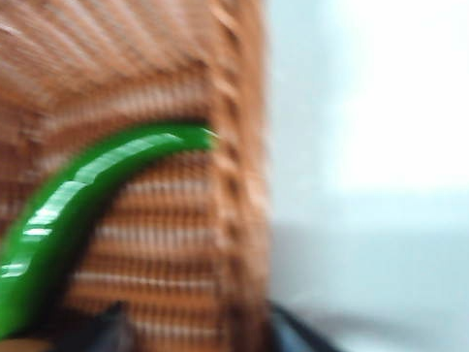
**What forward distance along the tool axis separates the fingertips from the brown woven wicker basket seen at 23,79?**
About 142 mm along the axis.

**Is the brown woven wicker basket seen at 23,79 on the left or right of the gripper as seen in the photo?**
Easy: left.

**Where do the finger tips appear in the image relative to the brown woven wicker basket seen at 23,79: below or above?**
In the image, the finger tips are below the brown woven wicker basket seen at 23,79.

